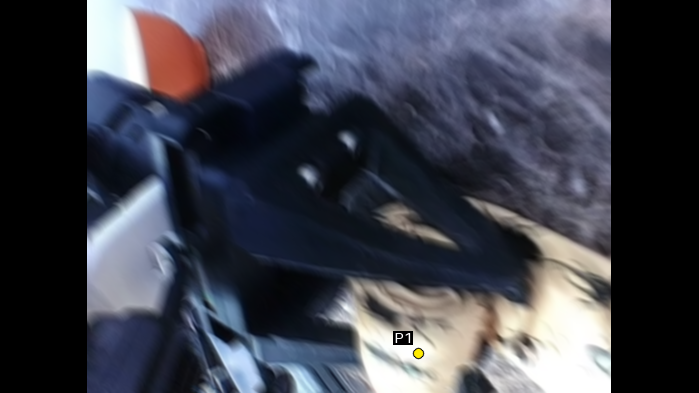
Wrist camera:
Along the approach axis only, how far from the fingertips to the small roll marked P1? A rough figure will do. 15 millimetres
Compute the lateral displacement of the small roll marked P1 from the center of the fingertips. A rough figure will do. Right by 11 millimetres
